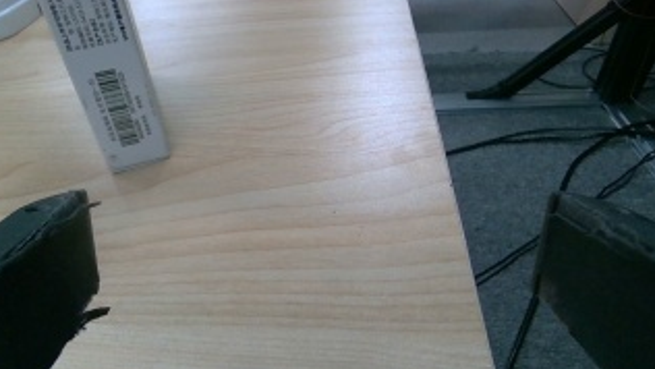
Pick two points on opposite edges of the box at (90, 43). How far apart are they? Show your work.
Physical size ≈ 2.9 cm
Edge pixels: (63, 55), (134, 26)
Apparent size = √((134 − 63)² + (55 − 26)²) = 77 px
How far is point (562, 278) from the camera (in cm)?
8.1
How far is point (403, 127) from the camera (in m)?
0.208
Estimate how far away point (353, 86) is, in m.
0.240
